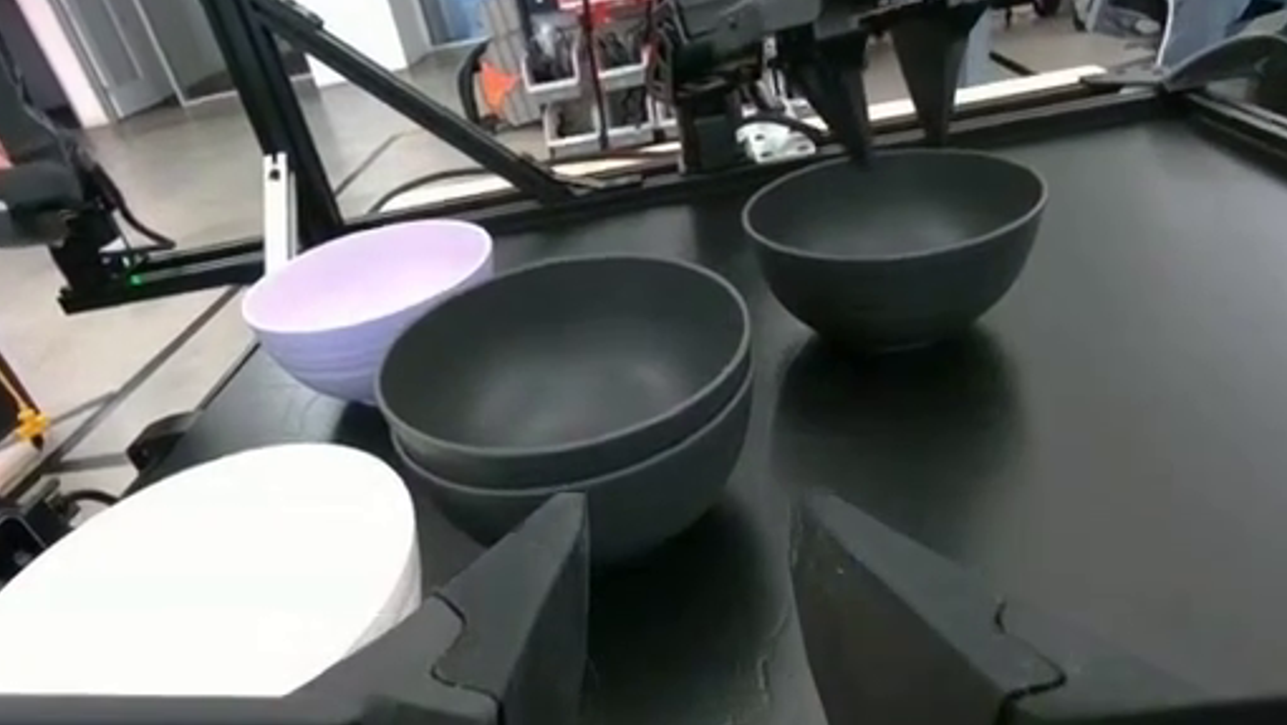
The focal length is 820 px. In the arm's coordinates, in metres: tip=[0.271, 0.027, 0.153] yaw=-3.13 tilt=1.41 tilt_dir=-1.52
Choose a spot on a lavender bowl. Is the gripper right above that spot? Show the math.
Lavender bowl: pixel (334, 342)
Spot straight below the gripper: below the image
Offset right in the image: about -0.175 m
Offset up in the image: about 0.292 m
Image right, in the arm's axes = (cos(yaw), sin(yaw)) = (cos(-3.13), sin(-3.13)) = (-1.000, -0.012)
Image up, in the arm's axes = (-sin(yaw), cos(yaw)) = (0.012, -1.000)
Move = offset right * image right + offset up * image up = -0.175 * (-1.000, -0.012) + 0.292 * (0.012, -1.000) = (0.179, -0.290) m
Goal = tip + move = (0.271, 0.027) + (0.179, -0.290) = (0.450, -0.263) m
Distance to move = sqrt(0.179^2 + (-0.290)^2) = 0.341 m
Lined up (within 0.02 m)? 0.341 >= 0.02, so no
